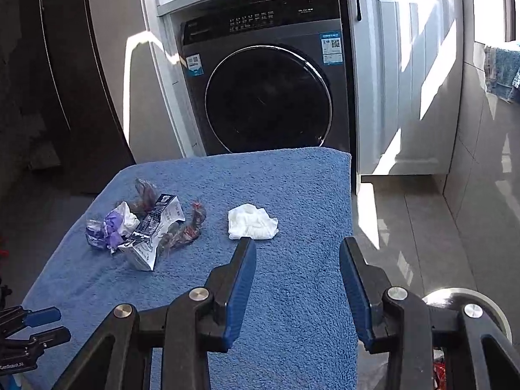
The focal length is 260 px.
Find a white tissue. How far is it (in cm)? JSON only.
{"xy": [248, 221], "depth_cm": 38.2}
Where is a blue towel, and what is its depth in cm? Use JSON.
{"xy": [286, 377], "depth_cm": 20.2}
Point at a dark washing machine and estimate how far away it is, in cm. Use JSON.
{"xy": [264, 71], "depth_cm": 83.2}
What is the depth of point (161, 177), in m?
0.557
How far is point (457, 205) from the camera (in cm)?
90.9
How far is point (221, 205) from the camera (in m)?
0.442
